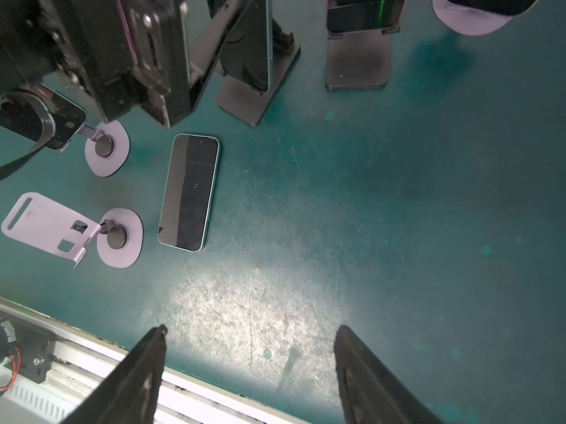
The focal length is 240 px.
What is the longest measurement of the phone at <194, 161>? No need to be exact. It comes to about 148mm.
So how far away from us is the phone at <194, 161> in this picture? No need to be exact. Depth: 329mm.
